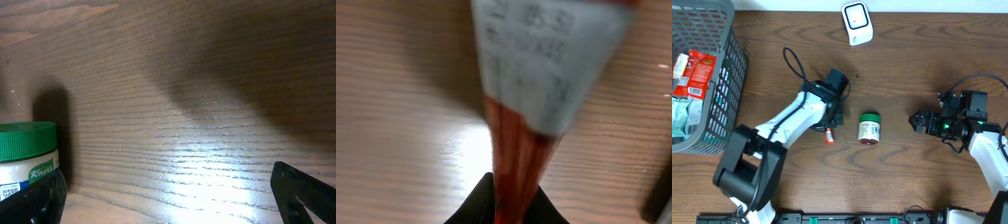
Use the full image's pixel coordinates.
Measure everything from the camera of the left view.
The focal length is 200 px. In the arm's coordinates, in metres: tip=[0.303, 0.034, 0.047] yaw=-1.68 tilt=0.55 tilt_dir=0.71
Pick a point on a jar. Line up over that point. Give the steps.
Jar: pixel (10, 162)
Spot straight below the gripper: (197, 152)
Offset right in the image ≈ -0.137 m
Offset up in the image ≈ -0.012 m
Image right, in the arm's axes = (cos(yaw), sin(yaw)) = (cos(-1.68), sin(-1.68)) = (-0.109, -0.994)
Image up, in the arm's axes = (-sin(yaw), cos(yaw)) = (0.994, -0.109)
Move = offset right · image right + offset up · image up = -0.137 · (-0.109, -0.994) + (-0.012) · (0.994, -0.109) = (0.003, 0.137) m
Target = tip + move = (0.303, 0.034) + (0.003, 0.137) = (0.306, 0.171) m
Length of the move = √(0.003² + 0.137²) = 0.137 m
Lined up to begin with (within 0.02 m)? 0.137 ≥ 0.02, so no
